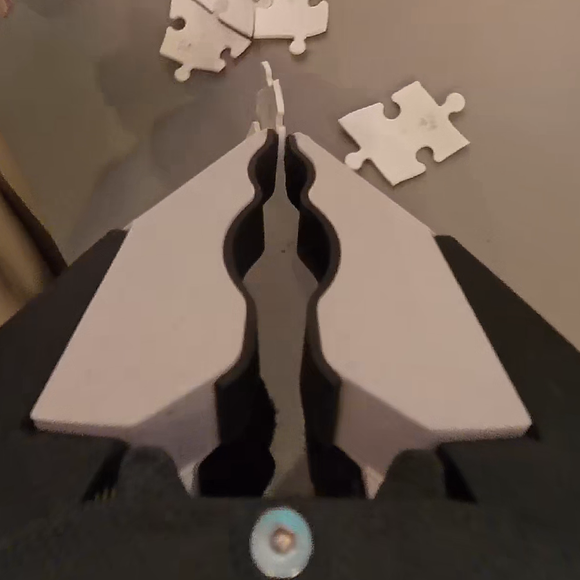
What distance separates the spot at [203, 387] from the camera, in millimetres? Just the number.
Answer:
72
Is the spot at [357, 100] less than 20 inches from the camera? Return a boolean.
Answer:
True
